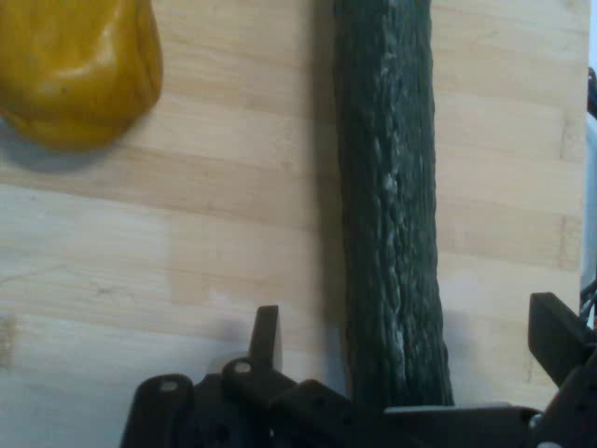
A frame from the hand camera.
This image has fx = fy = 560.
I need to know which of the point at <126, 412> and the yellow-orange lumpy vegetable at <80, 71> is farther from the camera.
the point at <126, 412>
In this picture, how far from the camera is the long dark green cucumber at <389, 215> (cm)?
19.6cm
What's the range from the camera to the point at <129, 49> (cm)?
19.2cm
